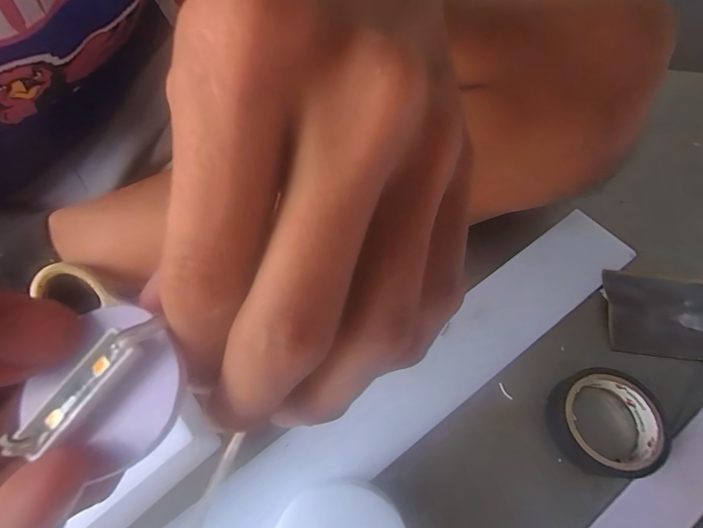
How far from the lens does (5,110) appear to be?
0.229 meters

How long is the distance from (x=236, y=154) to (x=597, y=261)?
0.910 feet

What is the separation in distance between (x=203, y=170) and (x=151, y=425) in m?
0.048

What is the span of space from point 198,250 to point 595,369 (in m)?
0.233

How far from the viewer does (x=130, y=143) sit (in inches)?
11.89

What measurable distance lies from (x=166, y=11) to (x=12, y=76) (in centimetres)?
13.0

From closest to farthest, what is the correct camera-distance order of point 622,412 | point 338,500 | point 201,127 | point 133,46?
point 201,127
point 338,500
point 622,412
point 133,46

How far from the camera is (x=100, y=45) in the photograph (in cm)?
23.9

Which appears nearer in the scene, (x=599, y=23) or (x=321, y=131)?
(x=321, y=131)

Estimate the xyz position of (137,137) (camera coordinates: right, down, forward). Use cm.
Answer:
(-16.8, -9.9, 30.0)

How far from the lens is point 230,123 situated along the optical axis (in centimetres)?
6.0

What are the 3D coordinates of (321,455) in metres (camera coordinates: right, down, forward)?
(-0.018, 0.110, 0.220)

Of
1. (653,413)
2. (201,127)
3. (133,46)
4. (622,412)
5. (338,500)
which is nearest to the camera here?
(201,127)

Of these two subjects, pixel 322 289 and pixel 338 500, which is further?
pixel 338 500

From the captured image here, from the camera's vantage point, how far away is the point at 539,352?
240 mm

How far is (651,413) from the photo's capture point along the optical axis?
0.205 metres

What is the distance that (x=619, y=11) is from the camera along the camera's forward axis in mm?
185

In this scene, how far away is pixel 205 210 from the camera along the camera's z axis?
65 millimetres

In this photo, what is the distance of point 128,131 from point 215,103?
297 mm

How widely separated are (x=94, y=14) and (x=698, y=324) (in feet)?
1.311

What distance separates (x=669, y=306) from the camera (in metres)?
0.237

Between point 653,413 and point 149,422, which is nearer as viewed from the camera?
point 149,422

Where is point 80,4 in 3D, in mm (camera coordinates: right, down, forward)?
(-150, -143, 212)
